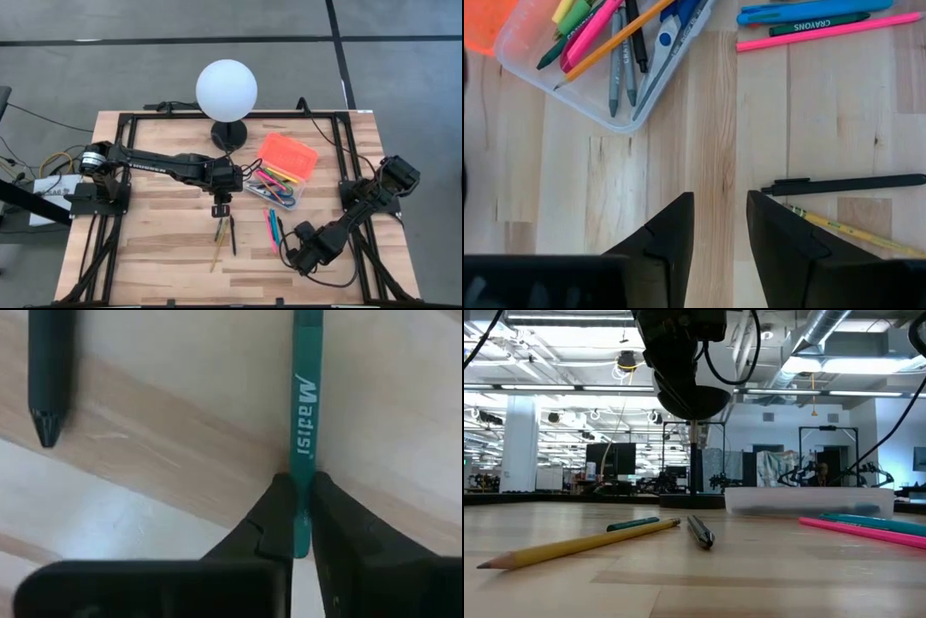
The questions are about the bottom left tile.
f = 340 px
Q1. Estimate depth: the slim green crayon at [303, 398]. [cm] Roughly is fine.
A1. 9 cm

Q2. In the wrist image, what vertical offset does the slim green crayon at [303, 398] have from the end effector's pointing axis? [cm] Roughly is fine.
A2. Up 3 cm

